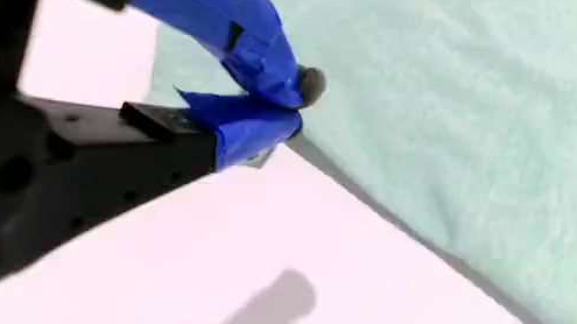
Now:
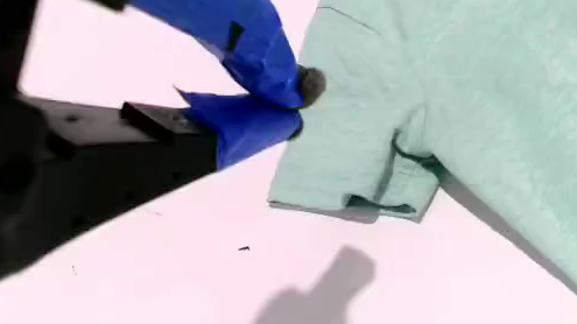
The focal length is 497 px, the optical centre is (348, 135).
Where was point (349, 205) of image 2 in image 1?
hidden
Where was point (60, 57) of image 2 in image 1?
out of view
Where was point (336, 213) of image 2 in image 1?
hidden
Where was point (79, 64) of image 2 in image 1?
out of view
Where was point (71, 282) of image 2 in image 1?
out of view
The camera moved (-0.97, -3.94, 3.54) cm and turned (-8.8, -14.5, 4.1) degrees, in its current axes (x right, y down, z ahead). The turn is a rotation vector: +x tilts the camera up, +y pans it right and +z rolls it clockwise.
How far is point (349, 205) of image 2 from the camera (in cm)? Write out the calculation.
Same point in image 1: hidden, so can't triangulate
Depth by eye ≈ 18.0 cm
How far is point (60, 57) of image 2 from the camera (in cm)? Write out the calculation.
Same point in image 1: out of view, so can't triangulate
Depth by eye ≈ 35.1 cm
